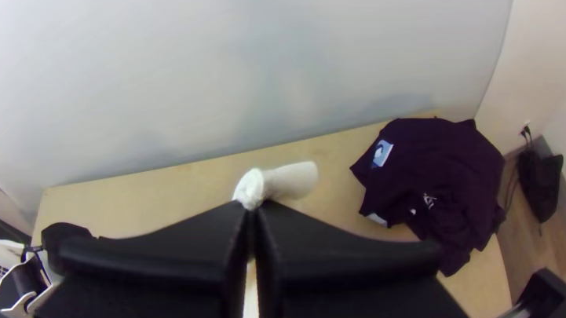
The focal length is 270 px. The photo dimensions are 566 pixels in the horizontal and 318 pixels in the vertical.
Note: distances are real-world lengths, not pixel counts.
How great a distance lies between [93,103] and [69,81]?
7.6 centimetres

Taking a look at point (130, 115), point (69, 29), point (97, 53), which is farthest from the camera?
point (130, 115)

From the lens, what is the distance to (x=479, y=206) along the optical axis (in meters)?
0.334

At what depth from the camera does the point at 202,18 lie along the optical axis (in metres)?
0.374

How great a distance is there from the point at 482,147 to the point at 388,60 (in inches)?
10.34

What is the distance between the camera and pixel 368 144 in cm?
54.9

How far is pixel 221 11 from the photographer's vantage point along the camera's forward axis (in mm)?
371

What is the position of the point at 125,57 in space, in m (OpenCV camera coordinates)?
(-0.280, -0.177, 0.397)

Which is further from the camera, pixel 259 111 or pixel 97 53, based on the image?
pixel 259 111

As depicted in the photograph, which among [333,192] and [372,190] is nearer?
[372,190]

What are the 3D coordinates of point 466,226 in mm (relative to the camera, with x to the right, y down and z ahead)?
(290, 112, 343)

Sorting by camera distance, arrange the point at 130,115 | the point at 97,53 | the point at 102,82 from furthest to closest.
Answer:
the point at 130,115
the point at 102,82
the point at 97,53

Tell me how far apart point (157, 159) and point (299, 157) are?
362mm

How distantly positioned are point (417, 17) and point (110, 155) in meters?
0.781

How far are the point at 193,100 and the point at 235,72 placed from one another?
10.7cm

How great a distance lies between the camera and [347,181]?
51.5 centimetres

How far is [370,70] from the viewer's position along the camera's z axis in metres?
0.525

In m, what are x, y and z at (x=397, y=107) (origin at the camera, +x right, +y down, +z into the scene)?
(0.295, -0.123, 0.637)

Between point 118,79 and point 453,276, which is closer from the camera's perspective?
point 453,276

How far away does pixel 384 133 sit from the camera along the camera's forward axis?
1.593 feet

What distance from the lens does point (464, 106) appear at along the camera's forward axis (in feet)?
2.282

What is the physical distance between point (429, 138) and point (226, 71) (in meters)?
0.382

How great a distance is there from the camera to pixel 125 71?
0.420 m
